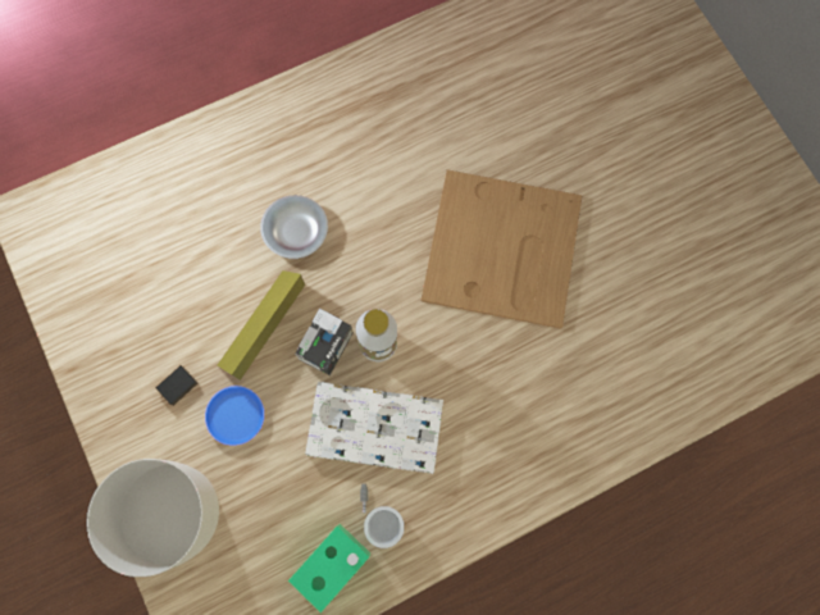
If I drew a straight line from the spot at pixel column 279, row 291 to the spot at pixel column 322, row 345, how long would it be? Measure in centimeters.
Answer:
10
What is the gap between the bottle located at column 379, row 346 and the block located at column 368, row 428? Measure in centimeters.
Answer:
4
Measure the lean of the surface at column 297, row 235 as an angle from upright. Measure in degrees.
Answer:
90
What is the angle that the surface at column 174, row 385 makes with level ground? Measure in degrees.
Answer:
0
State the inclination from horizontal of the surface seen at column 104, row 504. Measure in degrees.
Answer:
89
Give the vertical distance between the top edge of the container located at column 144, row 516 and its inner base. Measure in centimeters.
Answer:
9
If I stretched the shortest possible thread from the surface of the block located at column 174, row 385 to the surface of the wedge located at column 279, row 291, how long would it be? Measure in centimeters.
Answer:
3
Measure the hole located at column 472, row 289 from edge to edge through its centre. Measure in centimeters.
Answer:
2
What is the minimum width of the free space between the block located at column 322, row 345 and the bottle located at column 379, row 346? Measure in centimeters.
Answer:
1
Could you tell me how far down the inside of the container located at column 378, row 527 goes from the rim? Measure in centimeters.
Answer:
3
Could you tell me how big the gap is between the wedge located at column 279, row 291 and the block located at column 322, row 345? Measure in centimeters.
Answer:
4
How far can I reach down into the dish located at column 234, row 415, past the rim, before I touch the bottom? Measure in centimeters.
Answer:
1
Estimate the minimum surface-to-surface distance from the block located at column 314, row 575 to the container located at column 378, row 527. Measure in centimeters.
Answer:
1
